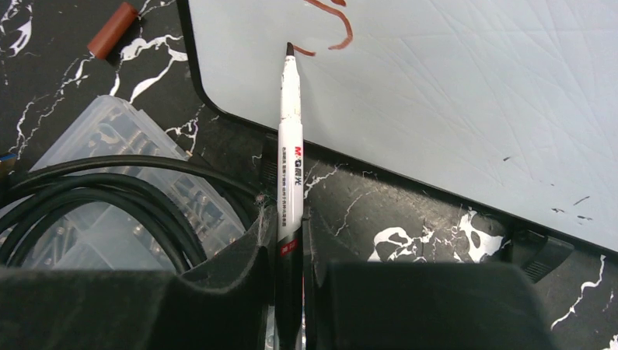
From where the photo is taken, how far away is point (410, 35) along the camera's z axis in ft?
0.404

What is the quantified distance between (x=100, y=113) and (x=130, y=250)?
0.077m

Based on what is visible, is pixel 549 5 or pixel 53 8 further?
pixel 53 8

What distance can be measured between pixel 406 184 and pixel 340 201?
4.1 cm

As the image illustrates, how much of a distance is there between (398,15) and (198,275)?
10.7 centimetres

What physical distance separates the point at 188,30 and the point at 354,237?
144mm

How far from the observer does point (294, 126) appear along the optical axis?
13.3 centimetres

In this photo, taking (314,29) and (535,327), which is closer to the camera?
(535,327)

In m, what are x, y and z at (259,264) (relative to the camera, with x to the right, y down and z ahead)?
(-0.012, 0.022, 0.083)

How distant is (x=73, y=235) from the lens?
0.182m

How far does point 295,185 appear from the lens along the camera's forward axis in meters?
0.129

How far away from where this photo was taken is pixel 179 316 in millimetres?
34

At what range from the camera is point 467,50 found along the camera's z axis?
0.393 ft

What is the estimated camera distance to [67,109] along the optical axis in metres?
0.236

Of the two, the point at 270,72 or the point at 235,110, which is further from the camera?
the point at 235,110

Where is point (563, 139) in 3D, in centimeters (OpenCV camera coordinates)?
(10.2, -1.4, 13.3)

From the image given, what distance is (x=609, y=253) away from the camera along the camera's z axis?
0.174 m

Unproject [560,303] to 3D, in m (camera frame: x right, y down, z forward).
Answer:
(0.145, 0.074, 0.192)

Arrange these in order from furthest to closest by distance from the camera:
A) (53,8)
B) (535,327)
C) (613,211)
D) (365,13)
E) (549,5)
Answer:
(53,8), (613,211), (365,13), (549,5), (535,327)

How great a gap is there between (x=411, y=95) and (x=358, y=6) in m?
0.043

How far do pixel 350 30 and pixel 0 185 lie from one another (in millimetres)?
180

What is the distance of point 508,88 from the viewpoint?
0.410ft

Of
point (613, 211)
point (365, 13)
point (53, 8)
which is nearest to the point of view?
point (365, 13)
